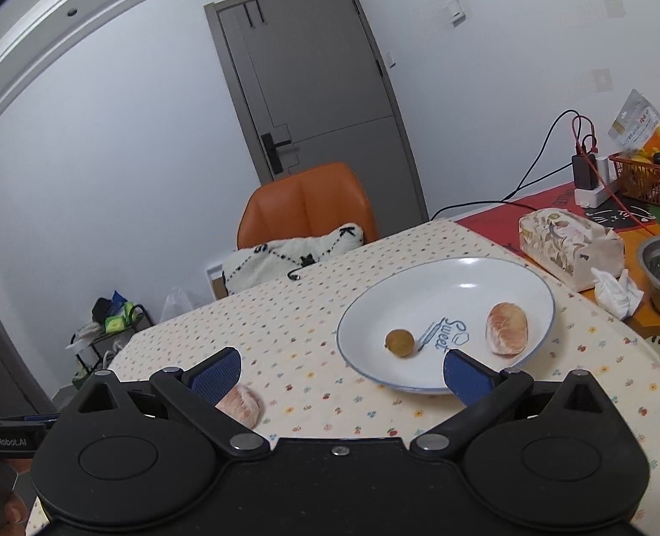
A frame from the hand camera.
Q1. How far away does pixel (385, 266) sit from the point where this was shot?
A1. 49.8 centimeters or so.

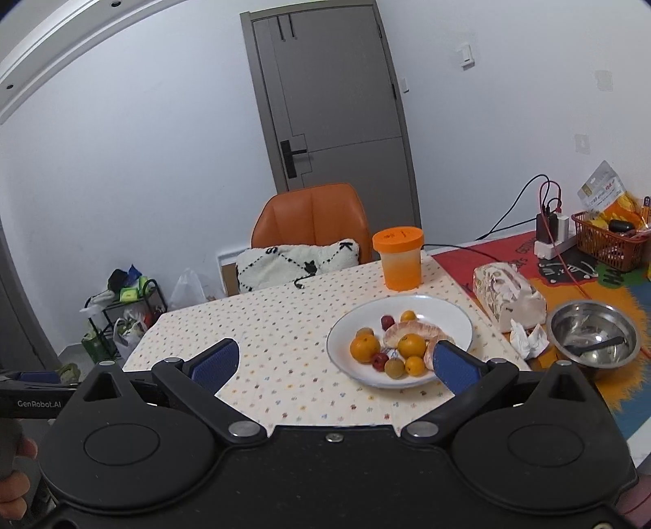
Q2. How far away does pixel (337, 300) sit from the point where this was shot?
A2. 61.8 centimeters or so.

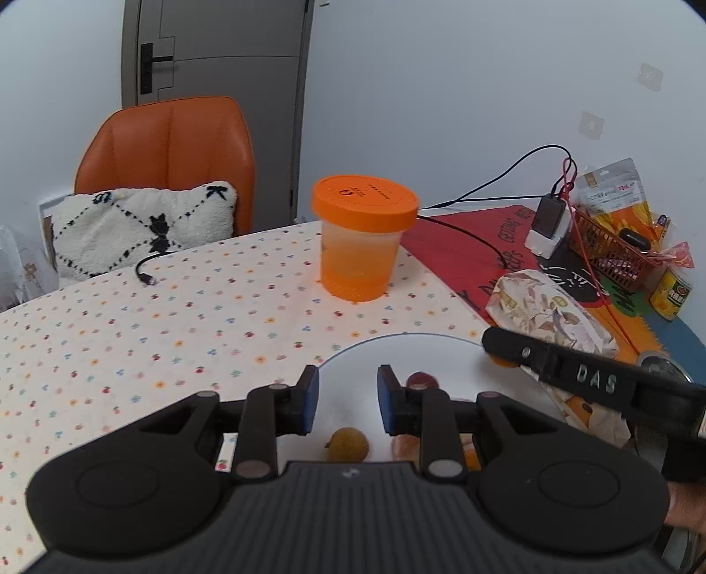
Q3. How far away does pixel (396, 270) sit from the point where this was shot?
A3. 39.4 centimeters or so.

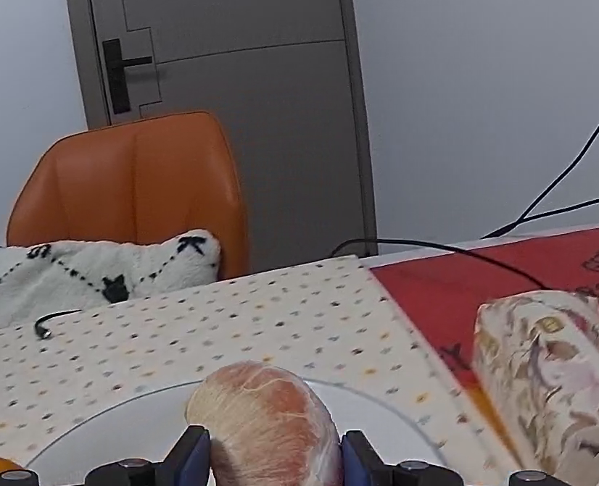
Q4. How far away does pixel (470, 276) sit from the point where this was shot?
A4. 48.9 centimeters or so.

